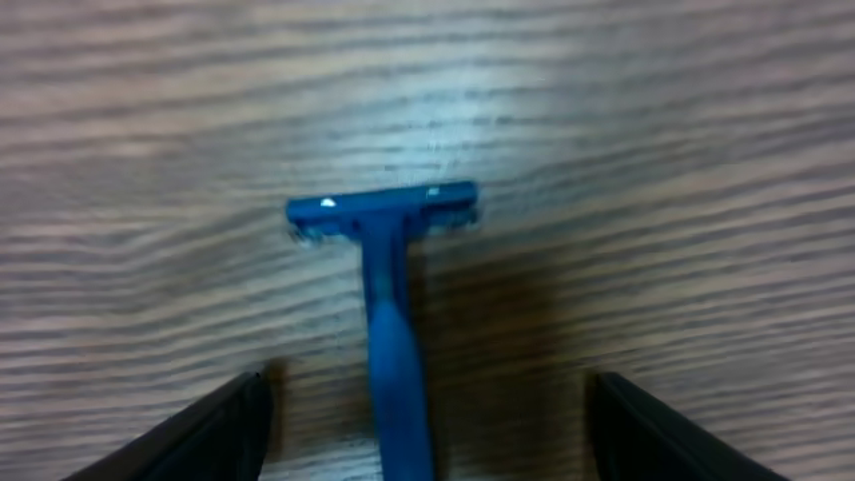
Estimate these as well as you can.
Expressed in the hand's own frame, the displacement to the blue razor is 1 centimetre left, 4 centimetres up and 2 centimetres forward.
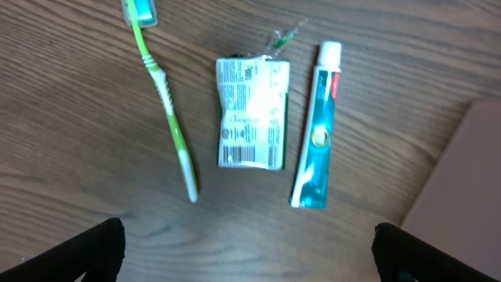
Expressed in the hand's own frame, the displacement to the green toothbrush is 8 centimetres left, 3 centimetres up and 14 centimetres forward.
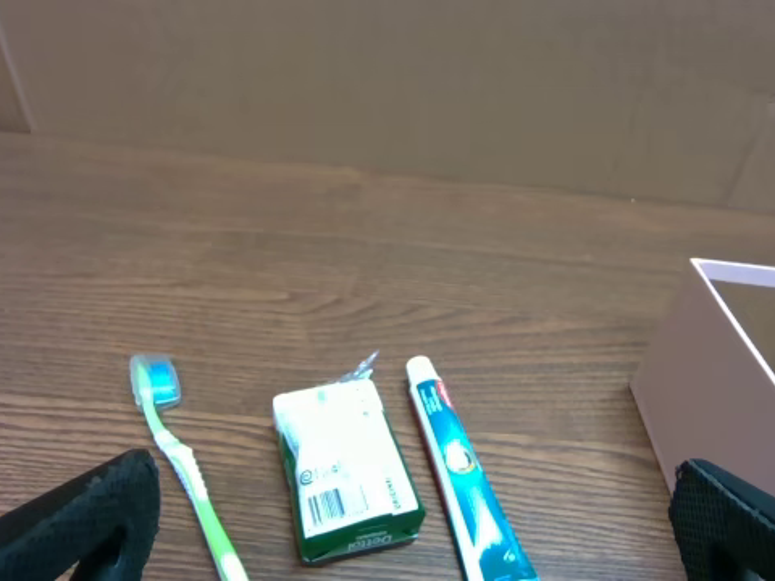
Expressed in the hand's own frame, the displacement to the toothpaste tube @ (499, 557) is 4 centimetres right, 14 centimetres down and 9 centimetres forward.
